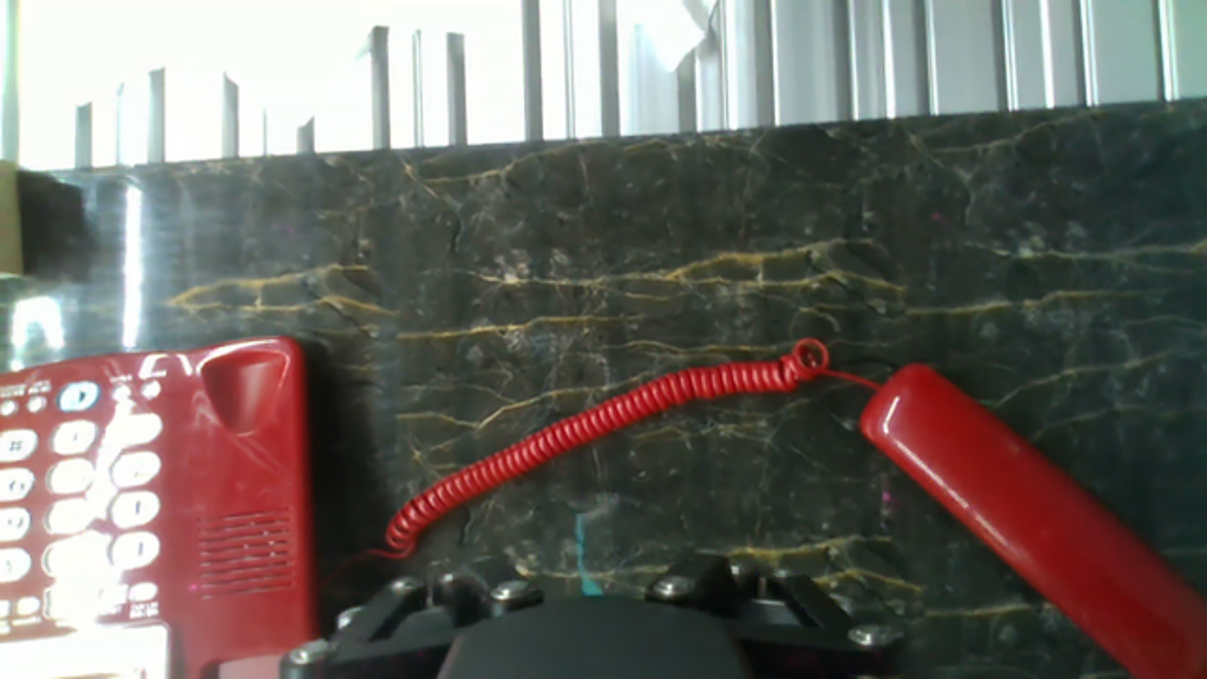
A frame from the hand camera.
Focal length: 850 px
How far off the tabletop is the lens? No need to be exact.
The camera is at 43 centimetres.

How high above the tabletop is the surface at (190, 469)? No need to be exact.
It's 3 centimetres up.

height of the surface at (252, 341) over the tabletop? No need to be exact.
Its height is 2 centimetres.

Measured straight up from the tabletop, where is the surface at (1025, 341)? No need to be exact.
Its height is 0 centimetres.

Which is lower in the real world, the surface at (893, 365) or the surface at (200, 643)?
It's the surface at (893, 365).

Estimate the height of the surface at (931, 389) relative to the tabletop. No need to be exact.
It's 3 centimetres up.

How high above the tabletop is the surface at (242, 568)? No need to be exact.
It's 4 centimetres up.

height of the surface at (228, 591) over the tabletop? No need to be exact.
It's 4 centimetres up.

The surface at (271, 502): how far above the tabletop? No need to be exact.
It's 3 centimetres up.

